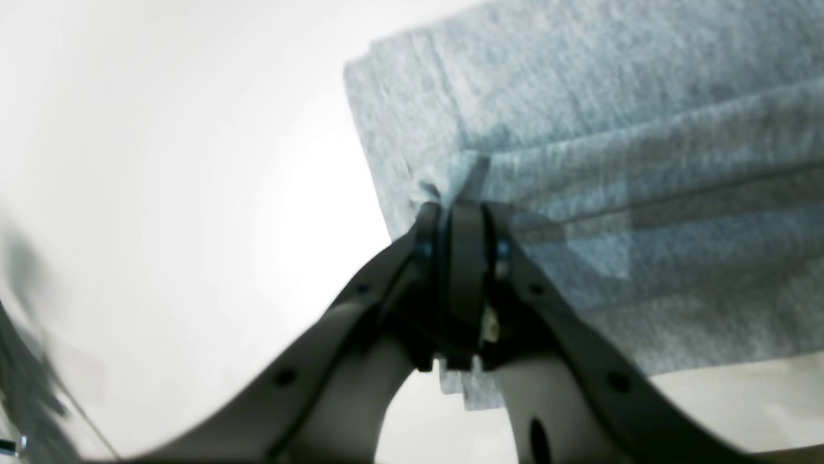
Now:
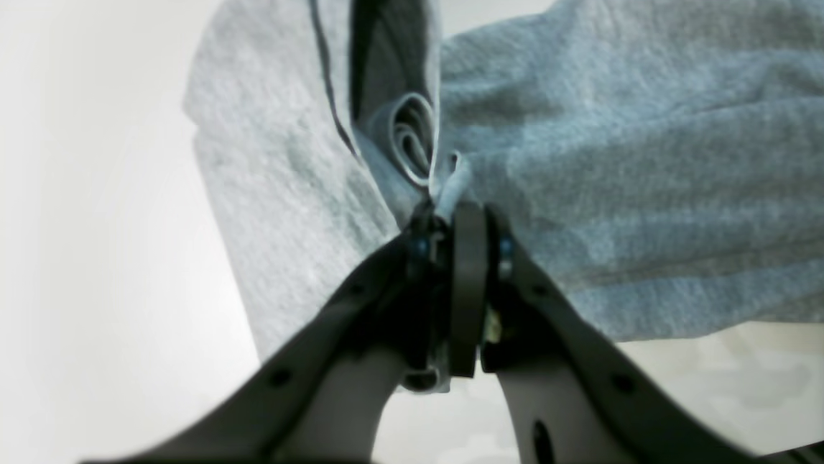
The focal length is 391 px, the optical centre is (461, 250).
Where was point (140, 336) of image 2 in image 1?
[363, 240]
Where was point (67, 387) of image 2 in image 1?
[282, 297]
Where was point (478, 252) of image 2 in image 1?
moved
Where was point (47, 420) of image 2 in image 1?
[261, 332]
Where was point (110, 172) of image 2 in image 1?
[339, 30]
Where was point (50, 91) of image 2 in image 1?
out of view
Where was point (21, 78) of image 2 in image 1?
out of view
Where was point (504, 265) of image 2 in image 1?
on the gripper
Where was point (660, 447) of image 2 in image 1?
on the gripper
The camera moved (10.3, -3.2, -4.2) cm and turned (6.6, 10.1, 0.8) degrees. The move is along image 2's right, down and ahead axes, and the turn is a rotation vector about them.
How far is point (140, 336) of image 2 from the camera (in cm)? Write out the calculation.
Match in image 1: (363, 240)
Lens distortion: small
Corrected for the turn = (363, 240) rotated by (-6.6, -10.1, -0.8) degrees = (285, 288)
Disparity in x = 285 - 140 = 145 px
Pixels from centre = 285 - 461 = -176 px
Depth = (focal length * move right - pixels from centre * move ahead) / disparity = (391 * 10.3 - (-176) * (-4.2)) / 145 = (4027.3 - 739.2) / 145 = 3288.1 / 145 = 22.7 cm
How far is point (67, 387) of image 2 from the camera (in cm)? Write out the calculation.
Match in image 1: (282, 297)
Lens distortion: too large to triangulate
Depth by eye ~ 22.7 cm
